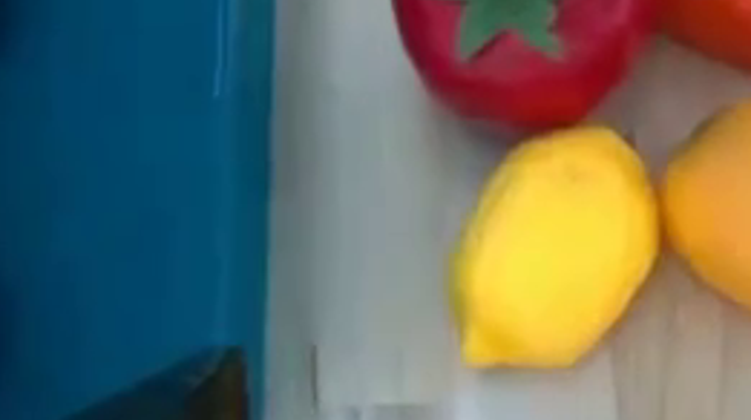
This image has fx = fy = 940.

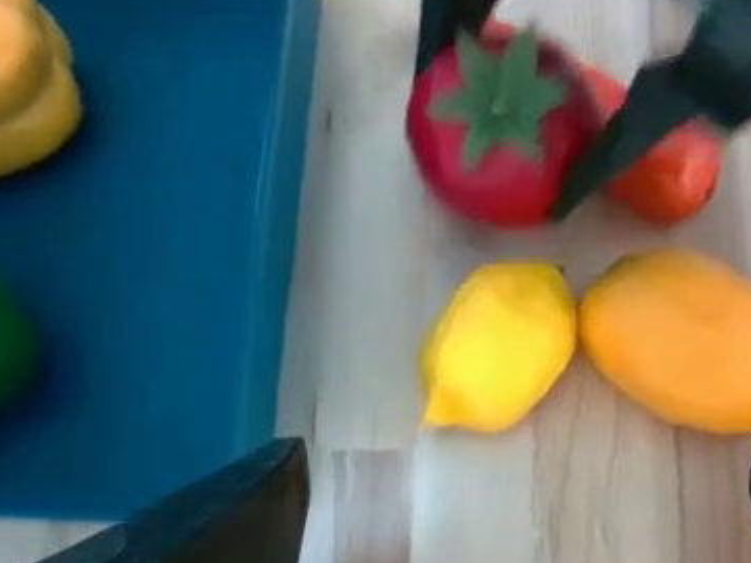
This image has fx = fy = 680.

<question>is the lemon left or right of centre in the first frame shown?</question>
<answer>Right.</answer>
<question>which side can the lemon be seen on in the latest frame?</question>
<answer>Right.</answer>
